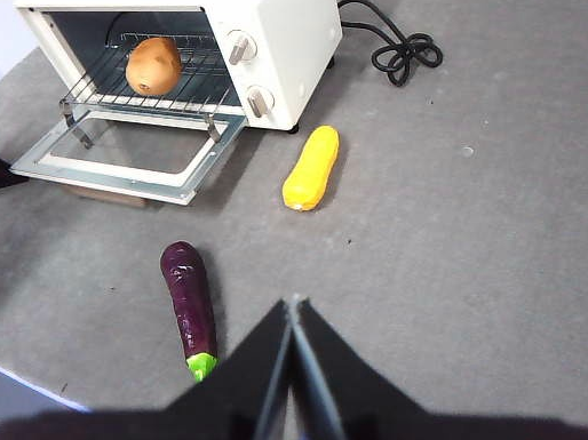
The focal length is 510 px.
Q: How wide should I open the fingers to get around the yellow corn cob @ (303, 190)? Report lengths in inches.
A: I'd put it at 1.6 inches.
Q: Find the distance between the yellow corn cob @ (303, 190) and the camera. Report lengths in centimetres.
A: I'd say 58.1 centimetres.
